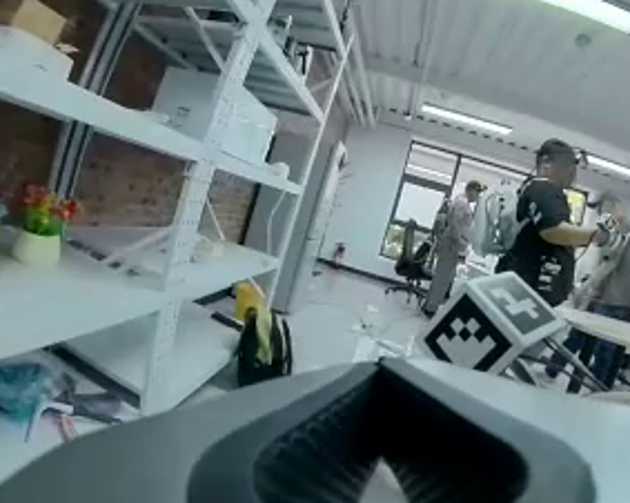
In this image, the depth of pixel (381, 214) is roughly 5129 millimetres.
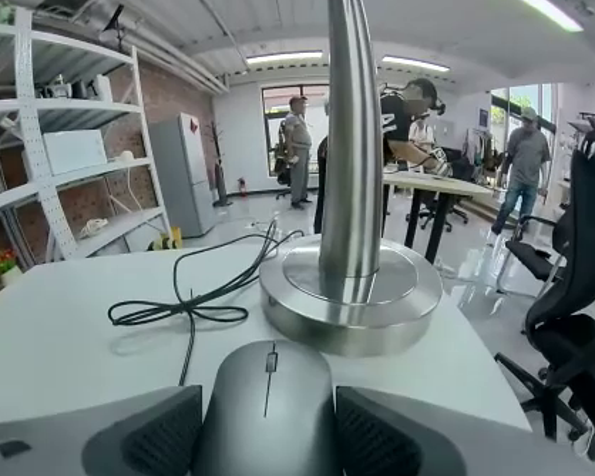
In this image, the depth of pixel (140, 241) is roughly 2092 millimetres.
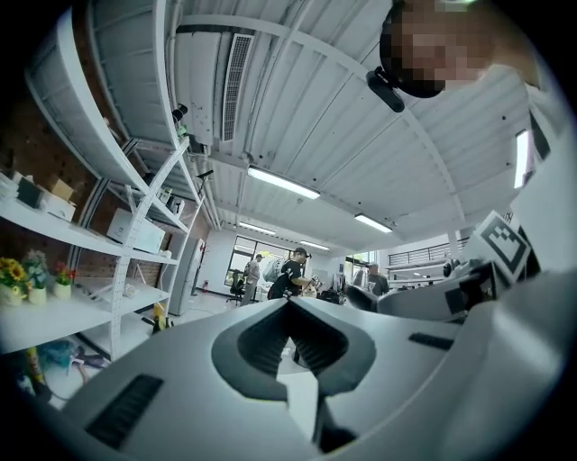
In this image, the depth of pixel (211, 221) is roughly 4355 millimetres.
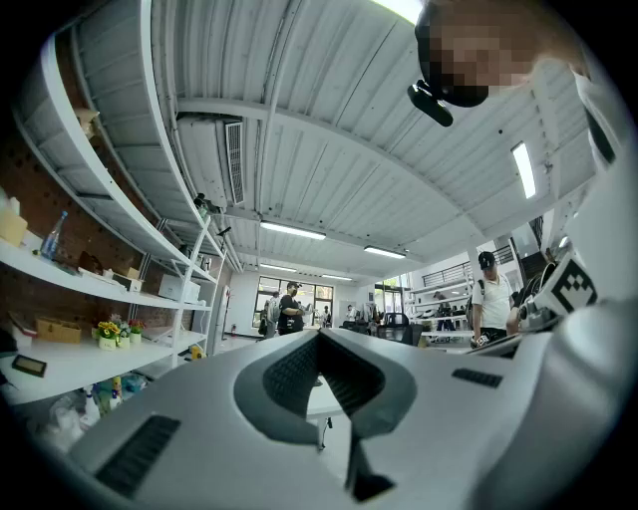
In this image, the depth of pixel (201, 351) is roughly 1775 millimetres.
